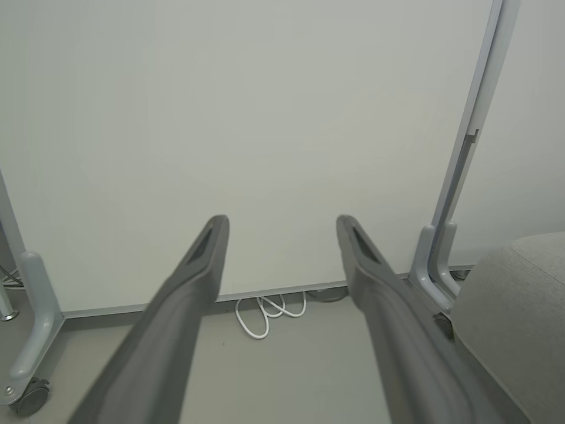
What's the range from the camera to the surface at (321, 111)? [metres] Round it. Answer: About 0.59 m.
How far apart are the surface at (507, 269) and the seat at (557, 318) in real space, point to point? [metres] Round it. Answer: About 0.11 m.
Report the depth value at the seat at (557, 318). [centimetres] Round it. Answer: About 41 cm.
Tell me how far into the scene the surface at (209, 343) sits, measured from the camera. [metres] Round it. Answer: About 0.71 m.
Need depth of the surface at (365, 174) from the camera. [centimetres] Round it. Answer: About 68 cm.
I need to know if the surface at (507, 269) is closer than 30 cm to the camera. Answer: No.
